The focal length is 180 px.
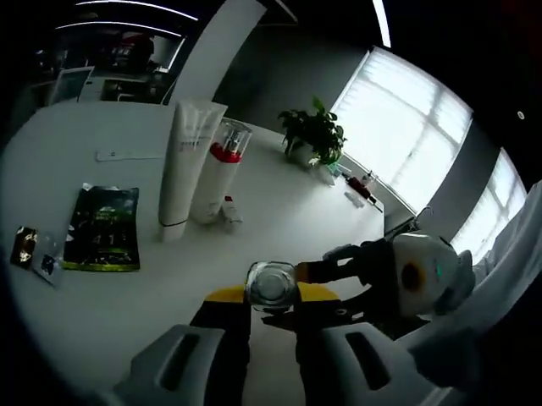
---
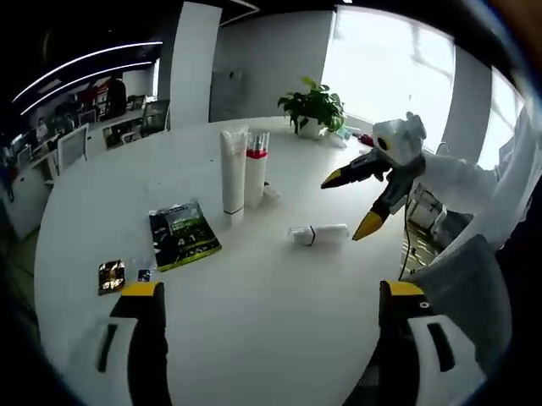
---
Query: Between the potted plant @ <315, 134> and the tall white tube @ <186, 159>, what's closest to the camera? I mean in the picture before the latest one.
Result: the tall white tube
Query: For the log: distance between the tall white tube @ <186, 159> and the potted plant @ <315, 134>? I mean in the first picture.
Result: approx. 796 mm
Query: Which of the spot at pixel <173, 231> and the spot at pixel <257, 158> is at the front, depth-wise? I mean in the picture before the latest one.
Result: the spot at pixel <173, 231>
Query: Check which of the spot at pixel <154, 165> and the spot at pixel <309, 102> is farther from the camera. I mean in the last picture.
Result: the spot at pixel <309, 102>
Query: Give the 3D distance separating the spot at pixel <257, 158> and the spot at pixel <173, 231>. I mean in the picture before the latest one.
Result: approx. 516 mm
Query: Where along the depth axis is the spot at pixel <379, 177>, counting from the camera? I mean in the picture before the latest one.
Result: approx. 1968 mm
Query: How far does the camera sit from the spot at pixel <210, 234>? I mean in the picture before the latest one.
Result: approx. 271 mm
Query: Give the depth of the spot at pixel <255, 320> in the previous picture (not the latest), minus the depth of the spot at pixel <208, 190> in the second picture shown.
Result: -234 mm
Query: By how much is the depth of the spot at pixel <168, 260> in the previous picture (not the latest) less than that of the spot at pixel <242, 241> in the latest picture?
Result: 117 mm
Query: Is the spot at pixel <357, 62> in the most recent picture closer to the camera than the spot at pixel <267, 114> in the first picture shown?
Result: yes
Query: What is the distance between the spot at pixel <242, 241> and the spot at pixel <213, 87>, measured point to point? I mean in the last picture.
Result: approx. 3763 mm
